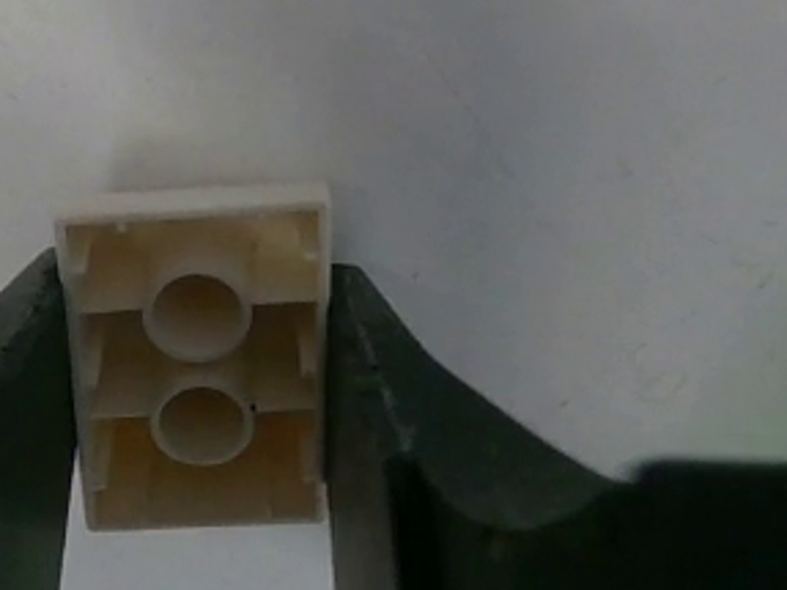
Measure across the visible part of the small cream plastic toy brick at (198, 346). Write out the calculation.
Real size: about 4.3 cm
Edges: (191, 190), (208, 524)
Size in pixels = sqrt((208 - 191)^2 + (524 - 190)^2) = 334 px
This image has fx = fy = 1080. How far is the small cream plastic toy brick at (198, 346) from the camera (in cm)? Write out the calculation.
Depth = focal length * real size / size in pixels = 1080 * 4.3 / 334 = 13.9 cm
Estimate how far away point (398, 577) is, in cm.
6.8
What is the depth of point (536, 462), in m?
0.08
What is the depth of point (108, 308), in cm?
13.1
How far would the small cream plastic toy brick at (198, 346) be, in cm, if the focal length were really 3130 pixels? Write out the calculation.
Depth = focal length * real size / size in pixels = 3130 * 4.3 / 334 = 40.3 cm
